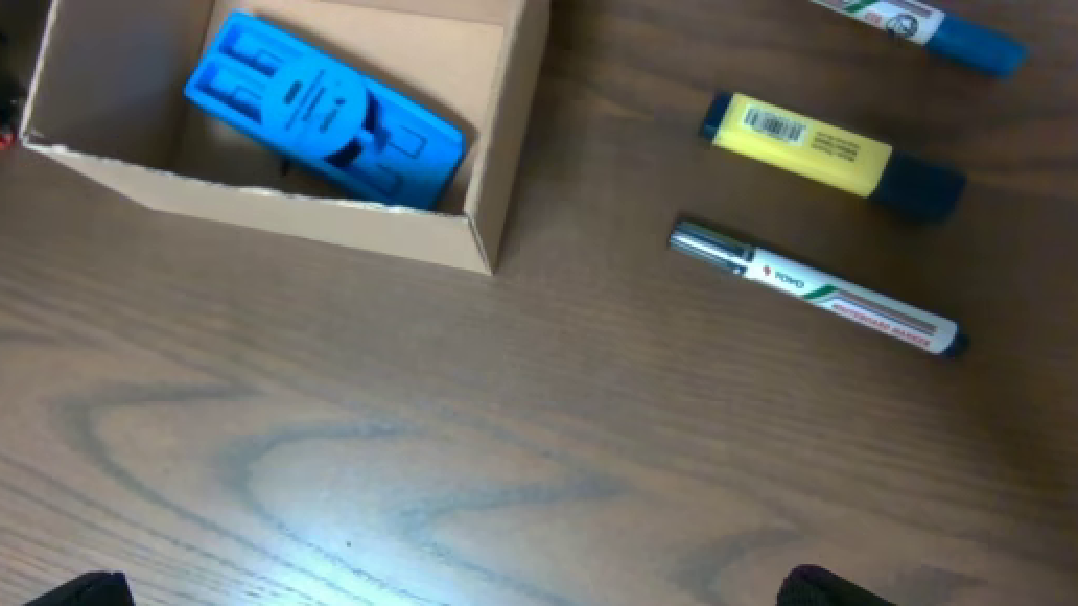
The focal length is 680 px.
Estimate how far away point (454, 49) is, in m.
0.35
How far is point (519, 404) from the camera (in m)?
0.34
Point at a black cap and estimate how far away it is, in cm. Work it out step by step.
Location: (920, 189)
Edges: (884, 171), (956, 205)
Span in pixels = sqrt((956 - 884)**2 + (205 - 171)**2) = 80 px
Actual span ~ 3.4 cm
Depth = focal length * actual span / span in pixels = 680 * 3.4 / 80 = 28.9 cm
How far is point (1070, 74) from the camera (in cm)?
31.2
